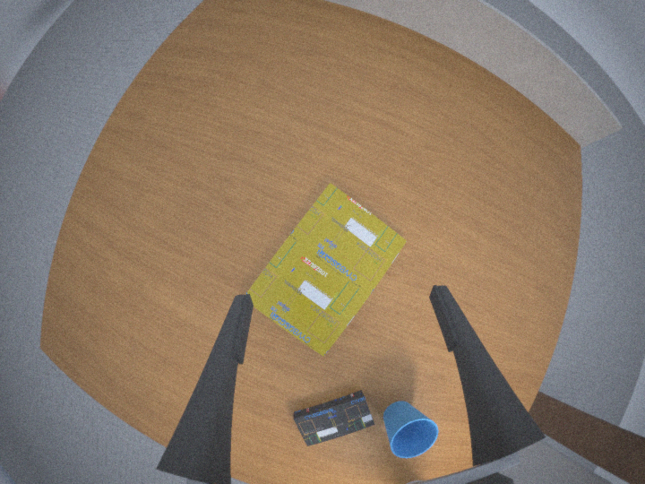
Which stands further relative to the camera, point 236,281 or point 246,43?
point 246,43

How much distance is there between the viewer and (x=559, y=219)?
0.493 metres

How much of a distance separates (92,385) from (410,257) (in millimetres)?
743

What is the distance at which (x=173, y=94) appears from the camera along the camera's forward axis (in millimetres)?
457

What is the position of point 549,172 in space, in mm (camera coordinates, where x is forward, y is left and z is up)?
(504, -592, 181)

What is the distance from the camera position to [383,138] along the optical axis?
1.554 feet

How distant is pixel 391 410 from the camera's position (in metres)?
0.404

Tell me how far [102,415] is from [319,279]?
1.877 m

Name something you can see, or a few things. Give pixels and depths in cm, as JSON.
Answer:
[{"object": "book", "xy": [325, 270], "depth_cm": 43.0}, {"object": "box", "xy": [333, 419], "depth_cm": 39.3}, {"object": "cup", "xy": [412, 433], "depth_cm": 38.5}]

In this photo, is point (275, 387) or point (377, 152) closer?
point (275, 387)

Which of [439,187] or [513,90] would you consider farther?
[513,90]

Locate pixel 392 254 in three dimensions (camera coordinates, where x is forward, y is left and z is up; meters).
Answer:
(0.440, -0.118, -0.020)

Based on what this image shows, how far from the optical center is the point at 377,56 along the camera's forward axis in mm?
495

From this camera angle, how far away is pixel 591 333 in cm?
132.1

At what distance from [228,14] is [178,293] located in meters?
0.685

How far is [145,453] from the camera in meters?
1.046

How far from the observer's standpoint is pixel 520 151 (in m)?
0.500

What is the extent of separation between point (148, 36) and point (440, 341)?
2.513m
